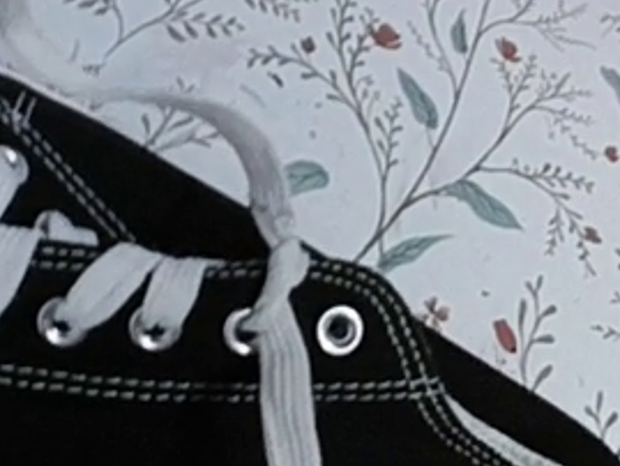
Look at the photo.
Input: What's the depth of point (473, 56) in this frame in inches?
Output: 10.9 inches.
Input: Please report the distance between the lens and point (157, 245). (in inches)
Output: 6.3 inches.
Input: Determine whether point (554, 423) is positioned at a distance of less than 4.8 inches from the camera. True or false?
Output: False.
Input: 5.1 inches — is point (399, 74) closer than that to the camera? True or false?
Output: False.
